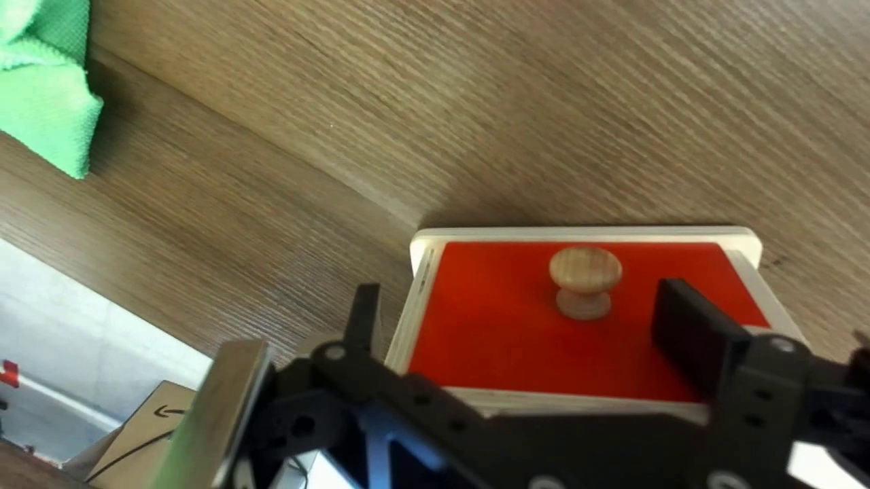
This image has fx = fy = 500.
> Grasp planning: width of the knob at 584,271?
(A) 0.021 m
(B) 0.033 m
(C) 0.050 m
A
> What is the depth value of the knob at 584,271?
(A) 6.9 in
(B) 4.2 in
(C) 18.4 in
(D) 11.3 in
A
